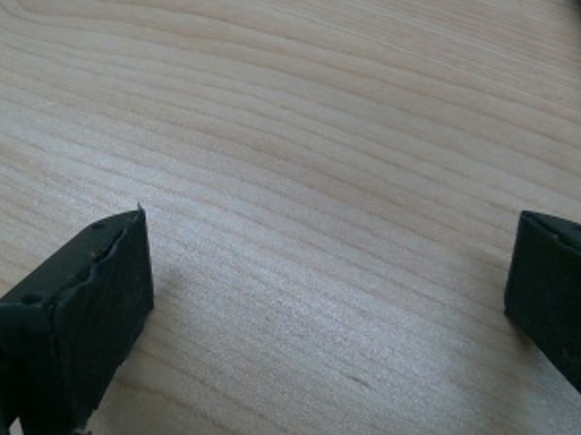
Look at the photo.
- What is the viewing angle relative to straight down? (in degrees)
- ~27 deg
